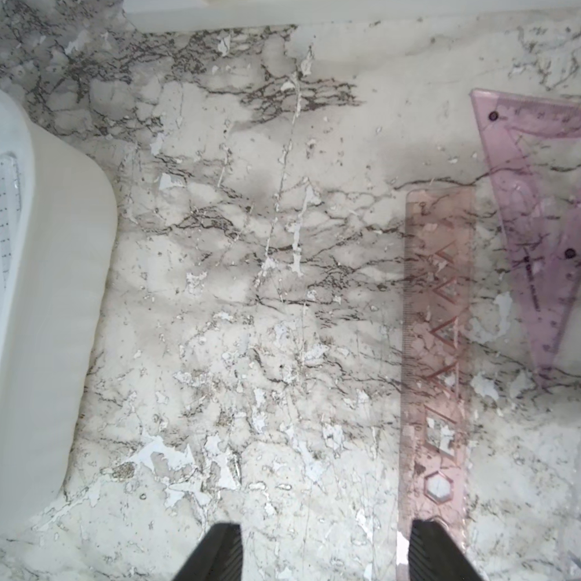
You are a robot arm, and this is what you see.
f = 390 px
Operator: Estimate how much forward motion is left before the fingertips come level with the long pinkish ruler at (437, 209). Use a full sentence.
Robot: For the fingertips to be even with the long pinkish ruler at (437, 209), the arm must advance 12.7 cm.
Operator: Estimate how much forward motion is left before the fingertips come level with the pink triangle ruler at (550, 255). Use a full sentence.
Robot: For the fingertips to be even with the pink triangle ruler at (550, 255), the arm must advance 10.4 cm.
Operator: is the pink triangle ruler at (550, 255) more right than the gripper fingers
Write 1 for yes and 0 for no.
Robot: 1
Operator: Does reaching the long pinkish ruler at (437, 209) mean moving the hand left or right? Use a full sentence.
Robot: Relative to the end effector, the long pinkish ruler at (437, 209) falls on the right.
